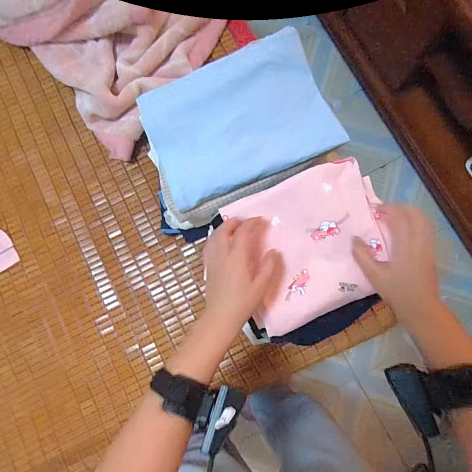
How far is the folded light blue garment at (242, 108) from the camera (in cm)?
58.6
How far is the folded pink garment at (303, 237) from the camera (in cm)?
45.4
